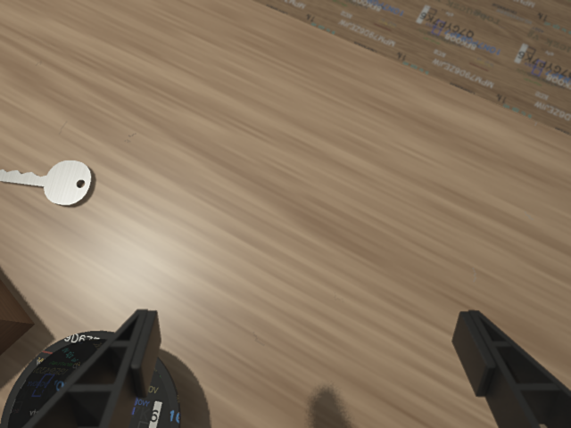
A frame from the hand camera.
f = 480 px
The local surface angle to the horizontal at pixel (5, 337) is 90°.
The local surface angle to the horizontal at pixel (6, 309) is 90°.
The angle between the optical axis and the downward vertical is 18°.
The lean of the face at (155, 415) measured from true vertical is 90°.
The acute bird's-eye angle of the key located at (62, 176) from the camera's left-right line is 0°.
